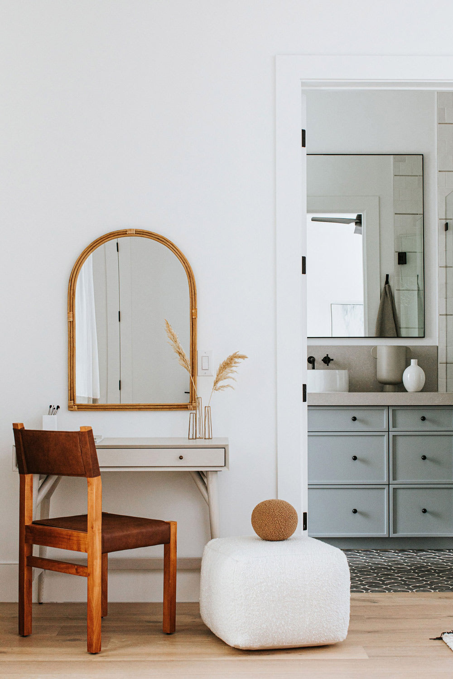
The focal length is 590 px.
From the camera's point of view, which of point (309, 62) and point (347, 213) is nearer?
point (309, 62)

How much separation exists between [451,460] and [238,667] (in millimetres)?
2043

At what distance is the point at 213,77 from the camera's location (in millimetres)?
2721

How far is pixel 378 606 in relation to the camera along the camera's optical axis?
249cm

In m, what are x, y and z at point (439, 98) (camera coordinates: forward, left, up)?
(4.09, -1.48, 1.68)

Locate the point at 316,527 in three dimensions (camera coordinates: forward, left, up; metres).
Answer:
(3.43, -0.53, -1.10)

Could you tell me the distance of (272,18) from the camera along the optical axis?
2.72 meters

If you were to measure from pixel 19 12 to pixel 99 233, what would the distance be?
109 centimetres

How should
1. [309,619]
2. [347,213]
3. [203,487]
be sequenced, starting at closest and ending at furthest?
[309,619] < [203,487] < [347,213]

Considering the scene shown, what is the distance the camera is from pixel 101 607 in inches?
90.2

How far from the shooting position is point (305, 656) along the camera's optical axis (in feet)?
6.61

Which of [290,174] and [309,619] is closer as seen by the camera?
[309,619]

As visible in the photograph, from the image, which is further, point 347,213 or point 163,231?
point 347,213

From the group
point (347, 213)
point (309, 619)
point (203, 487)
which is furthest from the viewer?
point (347, 213)

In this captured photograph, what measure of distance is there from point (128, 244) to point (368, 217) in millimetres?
2065

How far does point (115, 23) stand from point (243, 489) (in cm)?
223

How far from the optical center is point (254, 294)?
270cm

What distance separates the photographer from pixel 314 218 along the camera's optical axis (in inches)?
163

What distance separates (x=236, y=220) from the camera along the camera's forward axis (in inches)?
106

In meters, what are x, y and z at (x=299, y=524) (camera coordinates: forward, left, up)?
(2.64, -0.33, -0.84)

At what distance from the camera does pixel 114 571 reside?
8.50 feet

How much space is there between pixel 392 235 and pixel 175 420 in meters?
2.27

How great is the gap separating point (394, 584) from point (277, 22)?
270cm
